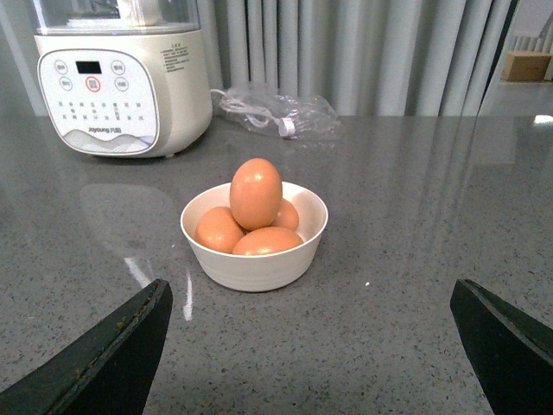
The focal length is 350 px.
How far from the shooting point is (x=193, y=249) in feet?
0.82

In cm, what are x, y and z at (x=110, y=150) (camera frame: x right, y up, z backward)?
(-22.2, 8.2, -45.3)

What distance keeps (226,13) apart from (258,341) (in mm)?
586

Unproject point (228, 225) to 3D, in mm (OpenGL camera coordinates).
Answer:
(-39, -11, -275)

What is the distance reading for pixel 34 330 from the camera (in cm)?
23.4

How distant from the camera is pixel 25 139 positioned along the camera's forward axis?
584 mm

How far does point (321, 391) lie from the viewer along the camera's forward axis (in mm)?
195

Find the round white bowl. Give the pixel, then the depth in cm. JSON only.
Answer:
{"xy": [251, 269], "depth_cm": 23.7}

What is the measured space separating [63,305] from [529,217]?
439mm

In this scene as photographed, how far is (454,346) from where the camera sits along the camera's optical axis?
22.0 cm

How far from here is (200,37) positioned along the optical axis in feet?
1.62

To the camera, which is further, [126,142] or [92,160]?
[92,160]

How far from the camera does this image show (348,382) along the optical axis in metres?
0.20

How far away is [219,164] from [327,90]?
345mm

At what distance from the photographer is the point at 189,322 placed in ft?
0.79

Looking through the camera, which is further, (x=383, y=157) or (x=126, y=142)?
(x=383, y=157)

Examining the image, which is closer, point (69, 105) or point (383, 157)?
point (69, 105)
